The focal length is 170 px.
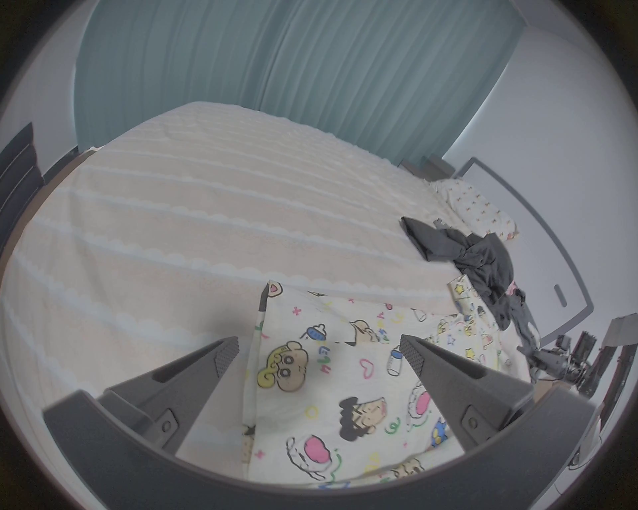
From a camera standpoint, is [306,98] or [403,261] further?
[306,98]

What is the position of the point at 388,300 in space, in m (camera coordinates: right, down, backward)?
(0.104, 0.067, -0.238)

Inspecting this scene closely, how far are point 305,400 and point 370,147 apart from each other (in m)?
1.572

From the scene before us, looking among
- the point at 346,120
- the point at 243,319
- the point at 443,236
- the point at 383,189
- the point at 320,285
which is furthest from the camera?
the point at 346,120

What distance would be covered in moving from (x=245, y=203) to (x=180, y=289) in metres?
0.161

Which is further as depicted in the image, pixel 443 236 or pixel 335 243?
pixel 443 236

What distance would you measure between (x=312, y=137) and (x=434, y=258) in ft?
2.235

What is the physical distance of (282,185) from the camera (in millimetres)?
319

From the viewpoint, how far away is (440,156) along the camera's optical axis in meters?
1.386

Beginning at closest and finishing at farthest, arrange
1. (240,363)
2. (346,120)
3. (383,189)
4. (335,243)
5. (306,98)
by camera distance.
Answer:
(240,363)
(335,243)
(383,189)
(306,98)
(346,120)

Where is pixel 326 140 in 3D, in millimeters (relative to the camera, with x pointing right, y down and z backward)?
(42, -540, -723)

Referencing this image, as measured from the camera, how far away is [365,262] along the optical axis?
27.1cm

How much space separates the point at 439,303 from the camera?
0.282 meters

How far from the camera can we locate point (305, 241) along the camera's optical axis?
9.80 inches

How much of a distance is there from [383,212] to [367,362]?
0.366 m

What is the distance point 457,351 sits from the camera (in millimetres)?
222

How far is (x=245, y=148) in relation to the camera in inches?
14.74

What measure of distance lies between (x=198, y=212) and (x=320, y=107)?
1.217 metres

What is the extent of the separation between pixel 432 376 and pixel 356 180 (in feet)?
1.715

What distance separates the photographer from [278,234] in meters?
0.237

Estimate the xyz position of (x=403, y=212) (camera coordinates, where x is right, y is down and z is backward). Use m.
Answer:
(0.261, -0.130, -0.487)

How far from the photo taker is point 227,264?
179 mm
